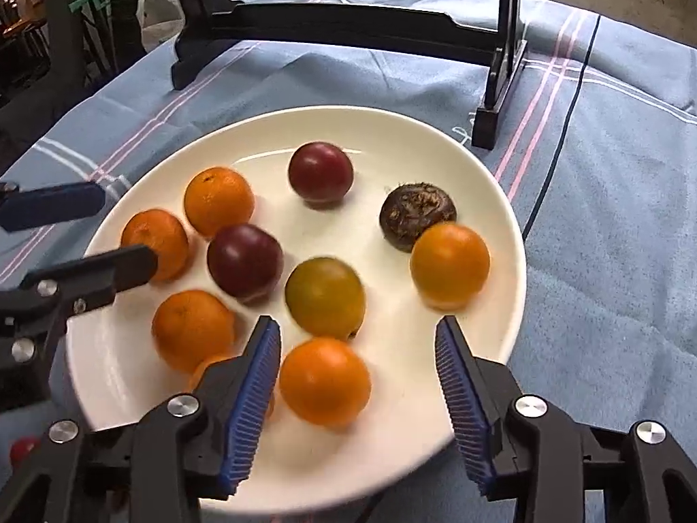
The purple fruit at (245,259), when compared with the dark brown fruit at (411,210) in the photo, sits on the left.
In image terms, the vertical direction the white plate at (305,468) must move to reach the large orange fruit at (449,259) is up.
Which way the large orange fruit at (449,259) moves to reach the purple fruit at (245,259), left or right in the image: left.
